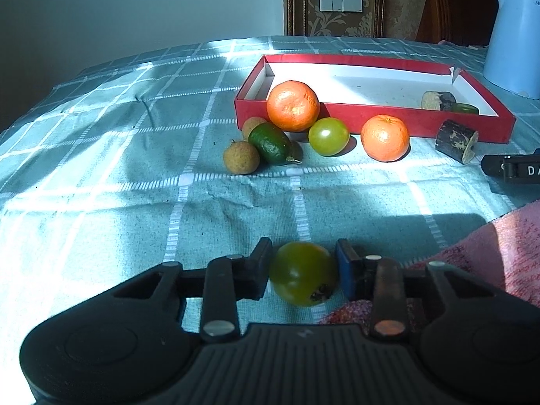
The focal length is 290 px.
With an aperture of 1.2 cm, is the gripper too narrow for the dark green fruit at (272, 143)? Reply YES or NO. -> YES
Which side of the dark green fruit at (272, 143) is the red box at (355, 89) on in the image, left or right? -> right
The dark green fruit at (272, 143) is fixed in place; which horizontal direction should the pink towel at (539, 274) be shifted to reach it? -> left
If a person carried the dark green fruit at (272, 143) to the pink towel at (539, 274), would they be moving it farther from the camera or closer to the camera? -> closer
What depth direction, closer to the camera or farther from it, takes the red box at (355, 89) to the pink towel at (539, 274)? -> closer
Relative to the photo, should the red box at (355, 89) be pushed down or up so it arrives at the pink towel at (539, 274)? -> down
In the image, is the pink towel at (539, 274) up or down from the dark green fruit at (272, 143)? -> down
